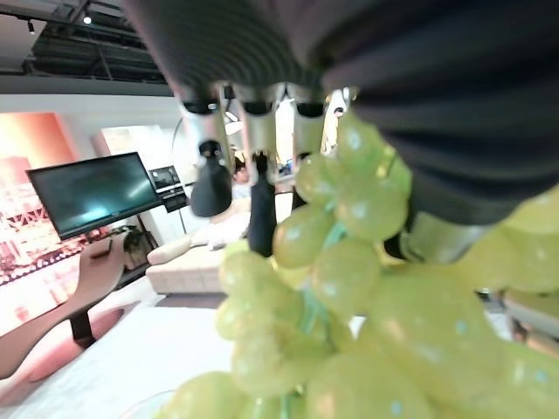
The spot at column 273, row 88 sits 93 mm from the camera.
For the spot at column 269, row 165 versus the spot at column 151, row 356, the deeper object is the spot at column 151, row 356.
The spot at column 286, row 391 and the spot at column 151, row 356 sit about 2259 mm from each other.
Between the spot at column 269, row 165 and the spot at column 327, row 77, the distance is 67 mm.
